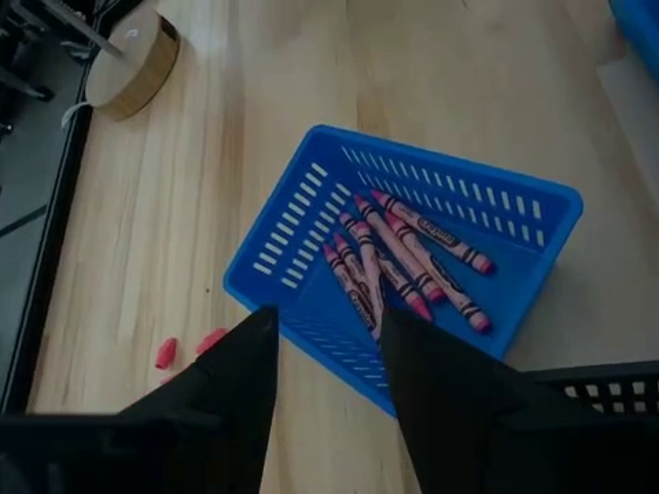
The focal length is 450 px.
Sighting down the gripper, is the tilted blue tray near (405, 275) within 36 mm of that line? no
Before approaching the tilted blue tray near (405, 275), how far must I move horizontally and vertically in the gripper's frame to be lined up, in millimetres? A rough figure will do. 52 mm to the right, 45 mm down
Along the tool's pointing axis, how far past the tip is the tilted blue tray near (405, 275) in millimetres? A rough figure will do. 138 mm
